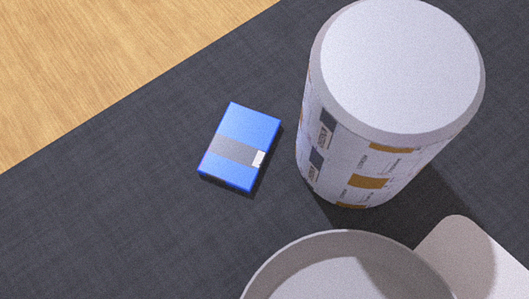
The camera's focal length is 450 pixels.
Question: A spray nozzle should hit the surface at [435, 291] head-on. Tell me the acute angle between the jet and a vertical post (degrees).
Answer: 60

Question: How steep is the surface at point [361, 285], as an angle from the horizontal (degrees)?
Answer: 0

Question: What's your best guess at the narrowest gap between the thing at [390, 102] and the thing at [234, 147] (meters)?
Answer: 0.013

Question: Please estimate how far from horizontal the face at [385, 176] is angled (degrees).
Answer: 90

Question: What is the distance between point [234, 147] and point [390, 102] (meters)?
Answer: 0.126

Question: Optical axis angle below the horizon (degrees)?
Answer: 69

